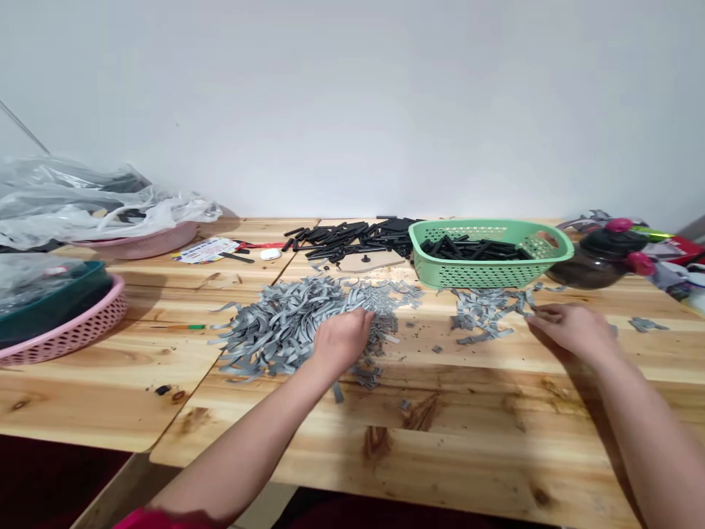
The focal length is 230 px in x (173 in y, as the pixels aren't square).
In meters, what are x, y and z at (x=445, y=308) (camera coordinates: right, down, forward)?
(0.178, 0.109, 0.425)

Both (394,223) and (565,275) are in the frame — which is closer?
(565,275)

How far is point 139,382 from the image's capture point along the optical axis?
0.360m

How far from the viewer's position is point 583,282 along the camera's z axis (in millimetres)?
439

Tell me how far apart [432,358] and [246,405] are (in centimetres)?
27.2

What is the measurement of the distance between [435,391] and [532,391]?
127 millimetres

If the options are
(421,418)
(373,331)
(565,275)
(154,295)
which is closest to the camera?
(421,418)

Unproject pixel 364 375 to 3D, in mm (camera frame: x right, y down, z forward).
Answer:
(18, 211, 328)

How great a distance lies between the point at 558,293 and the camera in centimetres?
43.5

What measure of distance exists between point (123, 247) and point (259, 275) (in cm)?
38.3

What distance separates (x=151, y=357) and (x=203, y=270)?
28.1cm

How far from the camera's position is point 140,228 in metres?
0.560

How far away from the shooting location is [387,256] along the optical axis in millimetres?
573

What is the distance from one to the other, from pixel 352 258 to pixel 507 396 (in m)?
0.427

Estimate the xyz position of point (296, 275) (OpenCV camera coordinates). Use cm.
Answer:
(-13.1, 3.3, 55.0)

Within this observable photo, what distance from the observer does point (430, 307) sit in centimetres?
43.1

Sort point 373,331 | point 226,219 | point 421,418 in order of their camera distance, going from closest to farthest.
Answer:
point 421,418 < point 373,331 < point 226,219

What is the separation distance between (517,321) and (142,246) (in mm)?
908

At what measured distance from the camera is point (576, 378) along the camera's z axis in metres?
0.299

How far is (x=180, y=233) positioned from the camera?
2.292 feet

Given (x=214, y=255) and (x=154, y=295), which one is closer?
(x=154, y=295)

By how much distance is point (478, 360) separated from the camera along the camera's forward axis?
0.334m
